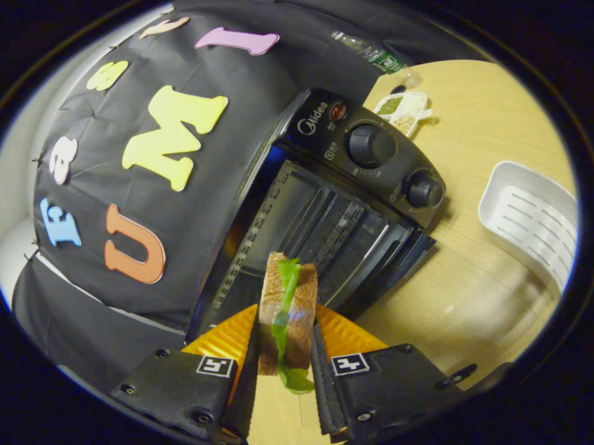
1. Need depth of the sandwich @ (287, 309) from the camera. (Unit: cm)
10.9
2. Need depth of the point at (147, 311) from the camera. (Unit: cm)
61.7
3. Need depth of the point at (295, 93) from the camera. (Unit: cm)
45.4
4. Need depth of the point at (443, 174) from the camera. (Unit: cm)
20.3
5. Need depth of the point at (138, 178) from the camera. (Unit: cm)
46.0
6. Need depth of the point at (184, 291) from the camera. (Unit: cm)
60.9
